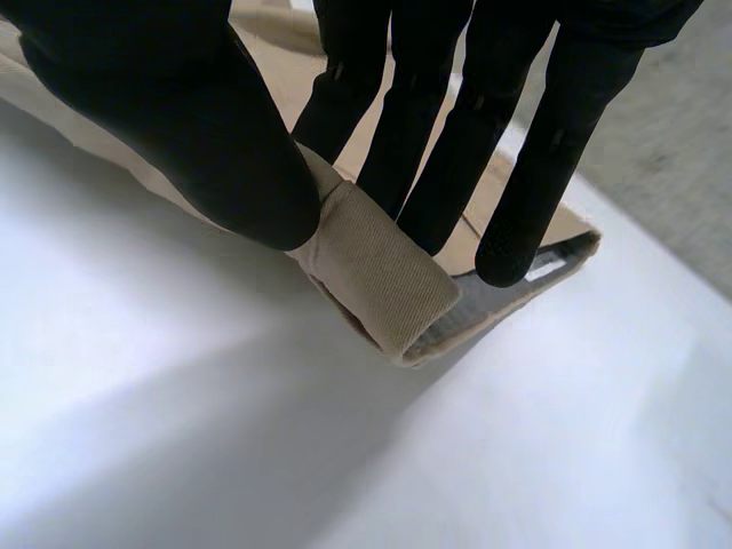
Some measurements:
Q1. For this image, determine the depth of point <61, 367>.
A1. It's 159mm away.

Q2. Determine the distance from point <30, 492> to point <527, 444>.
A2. Around 208mm.

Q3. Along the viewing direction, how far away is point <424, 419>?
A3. 211mm from the camera.

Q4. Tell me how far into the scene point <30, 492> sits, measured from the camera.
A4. The camera is 132mm from point <30, 492>.

